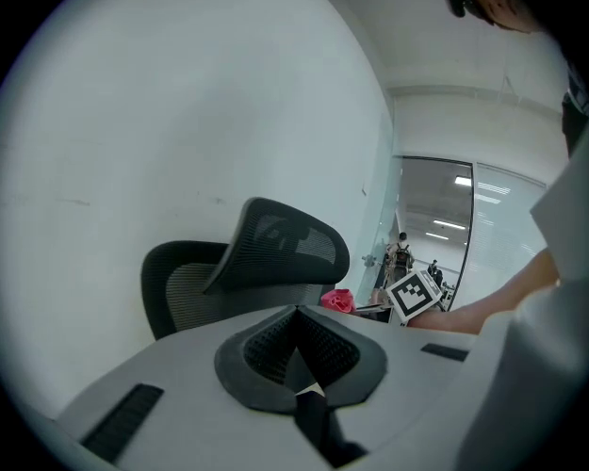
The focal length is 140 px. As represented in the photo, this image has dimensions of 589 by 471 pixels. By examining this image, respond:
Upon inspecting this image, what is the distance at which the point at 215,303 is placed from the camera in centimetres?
23.3

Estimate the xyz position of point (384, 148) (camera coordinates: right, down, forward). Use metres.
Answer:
(0.852, -0.825, 1.083)

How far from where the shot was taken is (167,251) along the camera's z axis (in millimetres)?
179

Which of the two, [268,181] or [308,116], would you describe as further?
[308,116]

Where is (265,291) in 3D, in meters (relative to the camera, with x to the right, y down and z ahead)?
(-0.066, 0.128, 0.307)

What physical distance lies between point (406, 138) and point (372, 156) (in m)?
1.375

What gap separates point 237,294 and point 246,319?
0.209 m

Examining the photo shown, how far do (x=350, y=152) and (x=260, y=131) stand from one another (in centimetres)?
51.8

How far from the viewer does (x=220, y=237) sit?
306 millimetres

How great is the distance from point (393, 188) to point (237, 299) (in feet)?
5.618

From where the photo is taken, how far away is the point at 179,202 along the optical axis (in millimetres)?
230

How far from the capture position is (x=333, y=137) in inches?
20.38

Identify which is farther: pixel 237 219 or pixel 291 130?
pixel 291 130

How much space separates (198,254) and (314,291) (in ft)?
1.130

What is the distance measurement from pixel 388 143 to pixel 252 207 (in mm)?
1717

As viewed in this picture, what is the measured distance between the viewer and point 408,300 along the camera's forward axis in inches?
7.10

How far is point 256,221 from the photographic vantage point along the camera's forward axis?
21.3 cm

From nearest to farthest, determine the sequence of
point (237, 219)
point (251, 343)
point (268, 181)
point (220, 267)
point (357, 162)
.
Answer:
point (251, 343) < point (220, 267) < point (237, 219) < point (268, 181) < point (357, 162)

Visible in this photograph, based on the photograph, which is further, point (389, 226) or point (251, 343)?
point (389, 226)

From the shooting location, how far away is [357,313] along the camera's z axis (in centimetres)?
25.5

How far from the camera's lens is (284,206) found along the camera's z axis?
0.283 m

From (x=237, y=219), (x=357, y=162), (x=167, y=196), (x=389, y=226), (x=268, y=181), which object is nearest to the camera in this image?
(x=167, y=196)

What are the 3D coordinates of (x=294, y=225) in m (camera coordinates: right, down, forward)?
(0.000, -0.021, 0.301)
